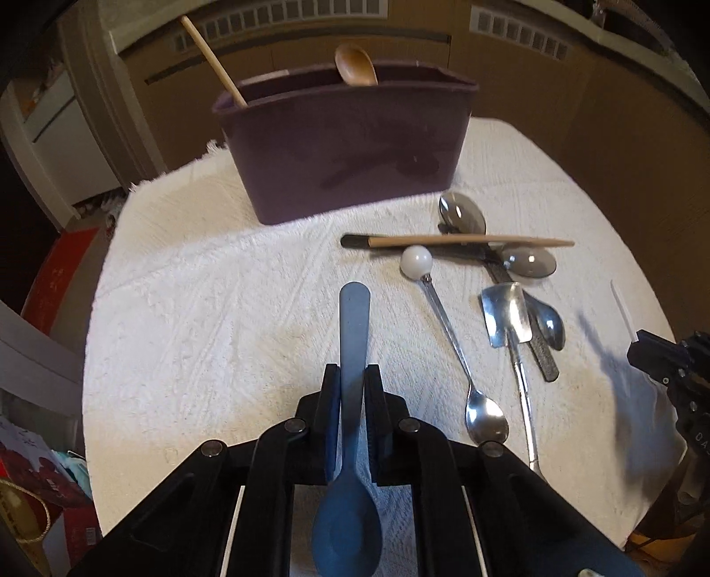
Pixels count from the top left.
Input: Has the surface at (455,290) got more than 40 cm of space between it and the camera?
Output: No
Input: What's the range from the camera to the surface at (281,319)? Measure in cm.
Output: 17.2 cm
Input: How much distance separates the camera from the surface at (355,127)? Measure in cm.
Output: 15.4 cm
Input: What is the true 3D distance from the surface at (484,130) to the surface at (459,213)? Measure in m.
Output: 0.231 m
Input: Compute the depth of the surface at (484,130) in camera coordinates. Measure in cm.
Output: 30.8 cm
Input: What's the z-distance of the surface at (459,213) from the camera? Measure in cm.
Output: 20.4 cm
